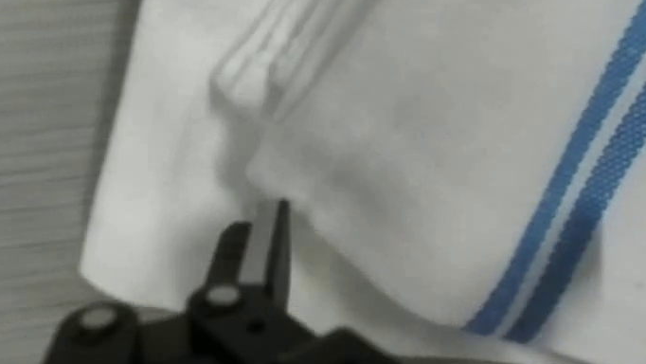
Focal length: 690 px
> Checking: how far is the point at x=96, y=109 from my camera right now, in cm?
16.5 centimeters
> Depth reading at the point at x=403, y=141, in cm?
15.8 centimeters
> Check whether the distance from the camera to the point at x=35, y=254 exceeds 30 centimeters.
No
